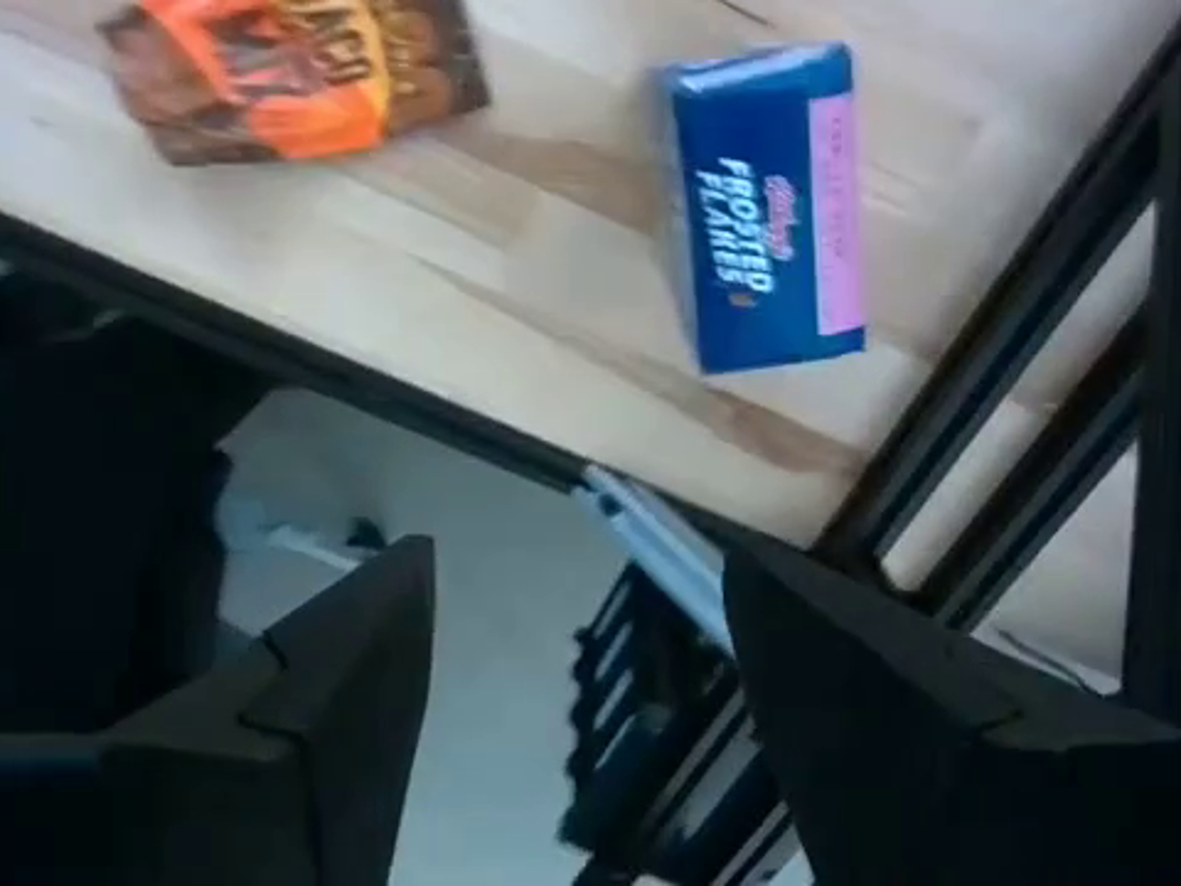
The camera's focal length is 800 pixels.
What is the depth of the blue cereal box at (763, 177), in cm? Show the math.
Actual size ~ 10.6 cm
Edge pixels: (755, 53), (775, 365)
Size in the image = sqrt((775 - 755)**2 + (365 - 53)**2) = 313 px
Depth = focal length * actual size / size in the image = 800 * 10.6 / 313 = 27.1 cm
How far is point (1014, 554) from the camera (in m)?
0.33
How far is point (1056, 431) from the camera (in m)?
0.32
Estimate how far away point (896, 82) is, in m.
0.28
